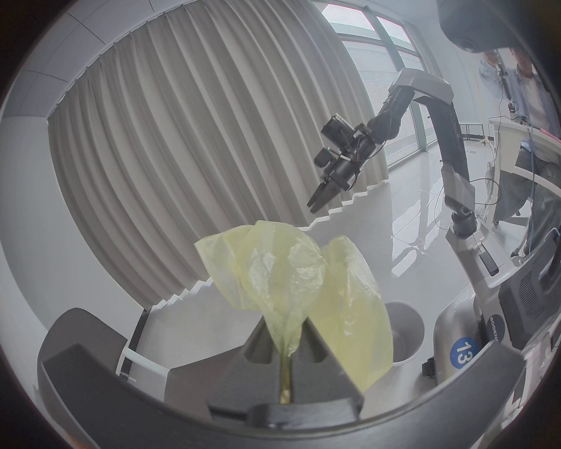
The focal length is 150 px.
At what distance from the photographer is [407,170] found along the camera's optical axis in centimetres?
163.0

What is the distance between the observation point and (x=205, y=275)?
1.421 metres

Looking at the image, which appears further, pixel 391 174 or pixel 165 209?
pixel 391 174

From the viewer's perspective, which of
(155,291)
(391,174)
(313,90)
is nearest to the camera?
(313,90)

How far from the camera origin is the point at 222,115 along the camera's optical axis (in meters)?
1.009

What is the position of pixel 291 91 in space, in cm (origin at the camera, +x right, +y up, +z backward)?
(10.6, 116.3, -104.2)

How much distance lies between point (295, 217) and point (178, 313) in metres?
1.533

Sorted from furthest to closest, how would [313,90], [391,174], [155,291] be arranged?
[391,174]
[155,291]
[313,90]

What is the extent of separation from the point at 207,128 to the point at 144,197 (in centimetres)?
79.2

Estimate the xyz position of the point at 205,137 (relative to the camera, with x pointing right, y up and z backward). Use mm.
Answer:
(-591, 700, -1037)

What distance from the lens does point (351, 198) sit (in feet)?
5.180

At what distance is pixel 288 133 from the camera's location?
119.1cm

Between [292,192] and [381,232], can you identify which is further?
[292,192]

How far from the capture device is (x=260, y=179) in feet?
4.216

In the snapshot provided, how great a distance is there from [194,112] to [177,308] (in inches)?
72.53

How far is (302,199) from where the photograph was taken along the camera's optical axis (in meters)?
1.442

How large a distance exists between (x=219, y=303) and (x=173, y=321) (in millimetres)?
573

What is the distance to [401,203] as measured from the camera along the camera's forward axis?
3.898 feet

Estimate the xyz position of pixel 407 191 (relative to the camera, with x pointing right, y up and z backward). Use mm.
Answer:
(1353, 361, -1285)

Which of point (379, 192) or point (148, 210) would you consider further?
point (379, 192)

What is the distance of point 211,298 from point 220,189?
972 mm

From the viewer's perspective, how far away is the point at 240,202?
4.262ft

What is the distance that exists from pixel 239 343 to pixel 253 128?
1577mm
